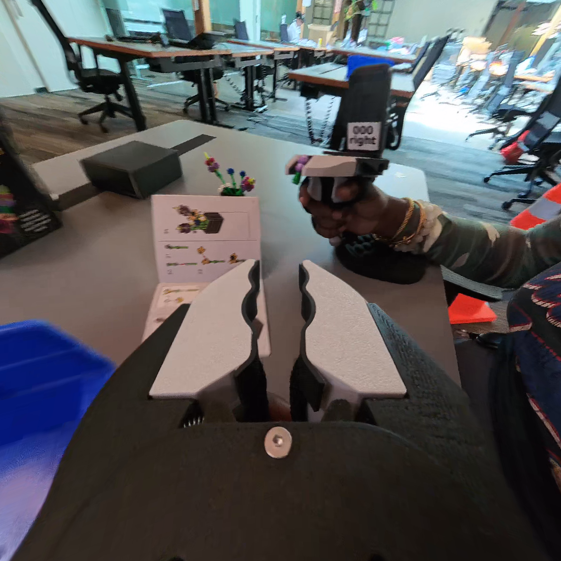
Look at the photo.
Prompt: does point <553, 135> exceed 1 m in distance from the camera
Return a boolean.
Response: true

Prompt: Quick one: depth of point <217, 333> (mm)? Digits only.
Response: 81

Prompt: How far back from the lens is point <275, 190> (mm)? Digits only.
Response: 471

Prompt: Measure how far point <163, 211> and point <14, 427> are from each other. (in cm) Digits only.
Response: 21.3

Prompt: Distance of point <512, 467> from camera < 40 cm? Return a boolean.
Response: true

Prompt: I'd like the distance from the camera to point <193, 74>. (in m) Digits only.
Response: 2.821

